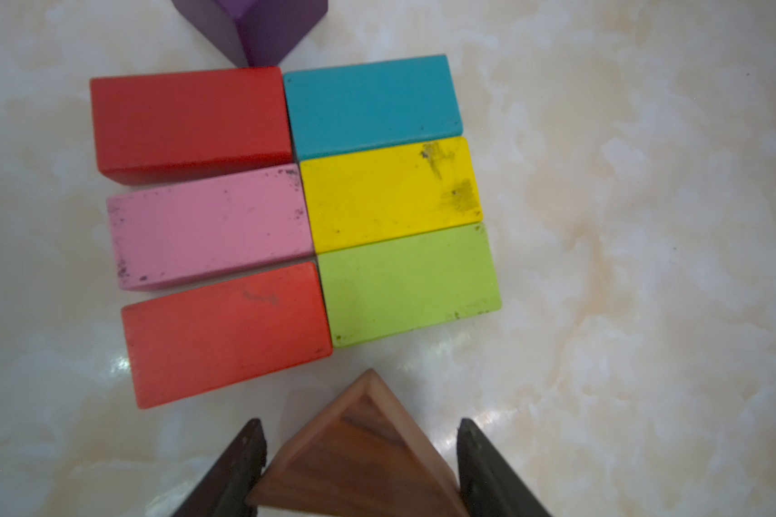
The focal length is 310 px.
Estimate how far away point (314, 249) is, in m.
0.100
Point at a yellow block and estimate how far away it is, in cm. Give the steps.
Position in the image: (386, 193)
Opposite edges: (307, 208), (474, 174)
Span in the image = √((474 - 307)² + (208 - 174)²) = 170 px
Actual span ≈ 5.9 cm
Distance from the camera = focal length · actual span / span in the image = 310 · 5.9 / 170 = 10.8 cm
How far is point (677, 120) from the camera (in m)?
0.139
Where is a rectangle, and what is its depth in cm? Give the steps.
Position in the image: (404, 284)
Opposite edges: (324, 301), (493, 268)
Span in the image = √((493 - 324)² + (301 - 268)²) = 172 px
Actual span ≈ 5.9 cm
Distance from the camera = focal length · actual span / span in the image = 310 · 5.9 / 172 = 10.6 cm
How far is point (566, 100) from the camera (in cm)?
13.3
